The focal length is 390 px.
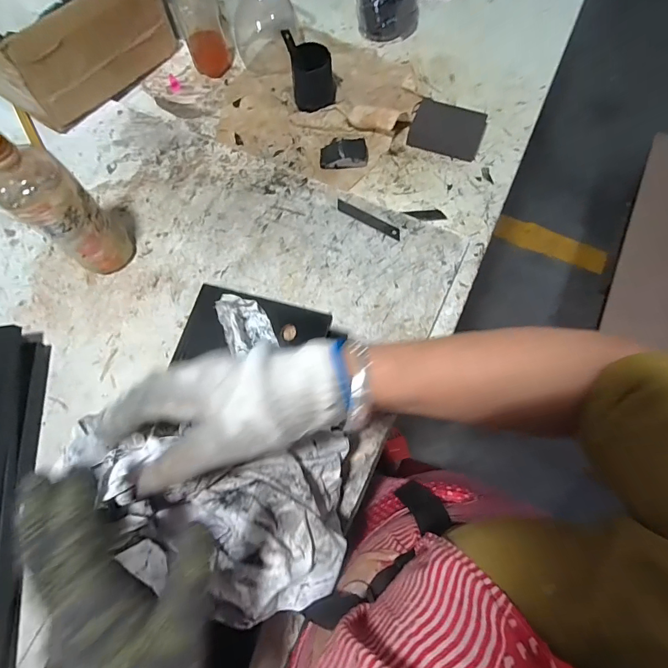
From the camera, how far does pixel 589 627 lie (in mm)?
152

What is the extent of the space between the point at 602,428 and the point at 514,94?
590 millimetres

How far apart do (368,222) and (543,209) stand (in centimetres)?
149.7

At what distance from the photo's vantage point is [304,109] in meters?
0.60

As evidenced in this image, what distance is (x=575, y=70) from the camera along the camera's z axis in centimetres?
162.1

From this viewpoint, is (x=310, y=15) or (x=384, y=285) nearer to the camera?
(x=384, y=285)

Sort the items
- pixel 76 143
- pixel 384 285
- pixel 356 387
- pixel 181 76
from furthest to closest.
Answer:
pixel 181 76 > pixel 76 143 > pixel 384 285 > pixel 356 387

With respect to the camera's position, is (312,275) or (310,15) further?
(310,15)

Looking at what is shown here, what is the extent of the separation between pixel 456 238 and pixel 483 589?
1.368ft

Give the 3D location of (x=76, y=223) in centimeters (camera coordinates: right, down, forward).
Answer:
(-27.3, -11.7, 41.0)

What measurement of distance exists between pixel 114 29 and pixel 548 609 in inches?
31.20

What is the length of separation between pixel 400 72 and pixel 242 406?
624 millimetres

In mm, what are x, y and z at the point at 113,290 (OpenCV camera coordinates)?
(-289, -57, 506)

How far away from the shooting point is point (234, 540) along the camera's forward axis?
0.32 m

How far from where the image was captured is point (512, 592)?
0.617 feet

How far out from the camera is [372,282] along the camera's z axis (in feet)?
1.63

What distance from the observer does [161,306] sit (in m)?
0.50

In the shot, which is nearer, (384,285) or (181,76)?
(384,285)

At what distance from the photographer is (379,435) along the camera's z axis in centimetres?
43.9

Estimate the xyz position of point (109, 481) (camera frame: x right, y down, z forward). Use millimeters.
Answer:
(-160, 105, 276)

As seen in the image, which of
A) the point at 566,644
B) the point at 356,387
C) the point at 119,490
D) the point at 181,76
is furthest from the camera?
the point at 181,76

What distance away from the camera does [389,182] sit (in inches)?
22.13

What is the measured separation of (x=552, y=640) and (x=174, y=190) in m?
0.60
